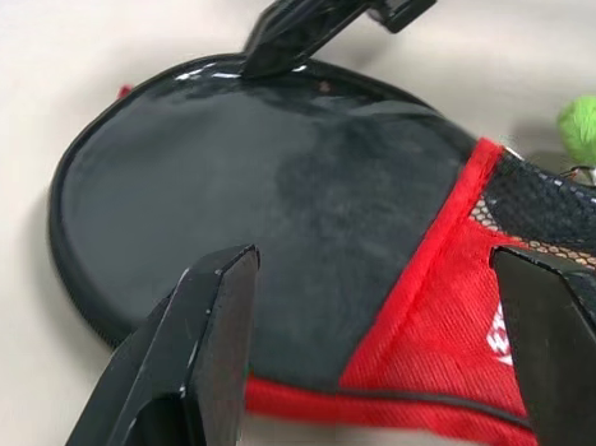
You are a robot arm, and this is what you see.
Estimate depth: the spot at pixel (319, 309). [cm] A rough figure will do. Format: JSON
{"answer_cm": 18}
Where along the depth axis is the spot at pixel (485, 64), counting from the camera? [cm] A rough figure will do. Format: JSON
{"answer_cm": 30}
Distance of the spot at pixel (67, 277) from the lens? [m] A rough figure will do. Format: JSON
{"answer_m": 0.19}
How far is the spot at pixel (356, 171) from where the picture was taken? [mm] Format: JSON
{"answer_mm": 227}
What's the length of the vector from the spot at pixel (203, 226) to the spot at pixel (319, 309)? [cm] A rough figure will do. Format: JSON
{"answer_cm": 6}
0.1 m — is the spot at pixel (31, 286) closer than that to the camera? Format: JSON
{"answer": false}
